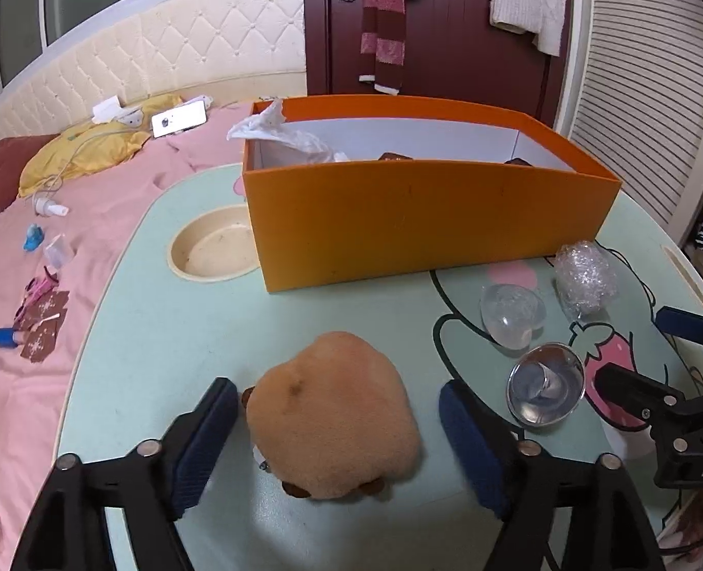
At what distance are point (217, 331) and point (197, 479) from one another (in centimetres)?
8.2

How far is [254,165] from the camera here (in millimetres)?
129

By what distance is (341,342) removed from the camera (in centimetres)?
10.7

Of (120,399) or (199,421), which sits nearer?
(199,421)

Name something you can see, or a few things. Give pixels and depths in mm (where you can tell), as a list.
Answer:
- mint cartoon table [185, 347]: 132 mm
- pink bed [5, 276]
- orange box [421, 214]: 140 mm
- tan plush toy [334, 414]: 88 mm

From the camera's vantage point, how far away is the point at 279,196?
0.117 metres

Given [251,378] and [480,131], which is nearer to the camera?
[251,378]

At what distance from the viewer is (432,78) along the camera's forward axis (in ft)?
2.485

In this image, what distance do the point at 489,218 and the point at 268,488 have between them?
15.8 centimetres

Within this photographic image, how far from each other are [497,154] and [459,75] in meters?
0.715

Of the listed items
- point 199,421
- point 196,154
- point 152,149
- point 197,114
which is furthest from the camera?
point 197,114

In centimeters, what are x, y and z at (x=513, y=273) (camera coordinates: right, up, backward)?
(9.9, 0.8, -17.7)

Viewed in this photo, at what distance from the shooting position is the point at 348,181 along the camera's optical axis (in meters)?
0.119

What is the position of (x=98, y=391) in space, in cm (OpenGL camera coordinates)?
(-12.1, -4.9, -10.8)

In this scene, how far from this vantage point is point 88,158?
0.559 meters

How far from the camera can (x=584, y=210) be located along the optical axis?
16.1 centimetres

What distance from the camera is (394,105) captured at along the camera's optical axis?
0.214 metres

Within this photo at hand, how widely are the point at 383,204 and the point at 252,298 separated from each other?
7.9 centimetres
